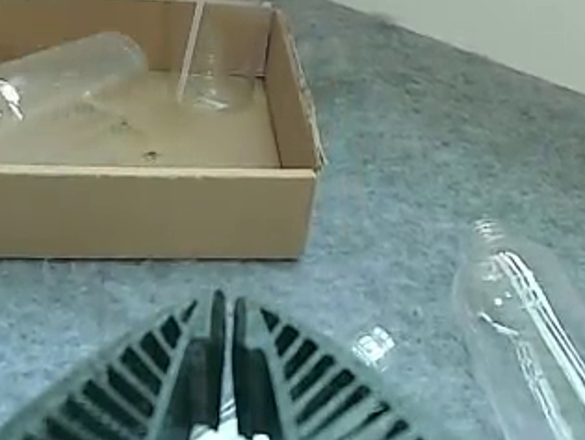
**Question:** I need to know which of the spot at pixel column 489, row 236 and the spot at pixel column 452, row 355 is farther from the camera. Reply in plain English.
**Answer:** the spot at pixel column 489, row 236

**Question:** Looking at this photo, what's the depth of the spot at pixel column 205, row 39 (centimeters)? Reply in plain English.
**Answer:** 38.0 cm or so.

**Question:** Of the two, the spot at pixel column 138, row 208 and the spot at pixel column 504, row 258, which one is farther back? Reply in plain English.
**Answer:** The spot at pixel column 504, row 258 is the more distant one.

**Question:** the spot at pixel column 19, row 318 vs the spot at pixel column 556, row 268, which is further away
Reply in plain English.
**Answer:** The spot at pixel column 556, row 268 is deeper.

